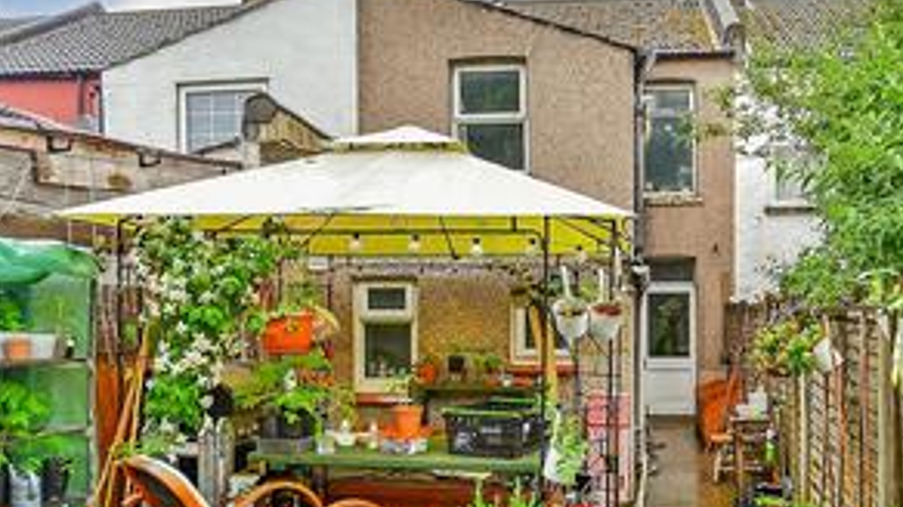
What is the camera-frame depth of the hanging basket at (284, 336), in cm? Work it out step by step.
Edge pixels: (261, 333), (315, 333)
True size across the line of sight ≈ 35.2 cm
Apparent size = 315 - 261 = 54 px
Focal length ≈ 880 px
Distance from the camera = focal length · true size / apparent size = 880 · 35.2 / 54 = 573.6 cm
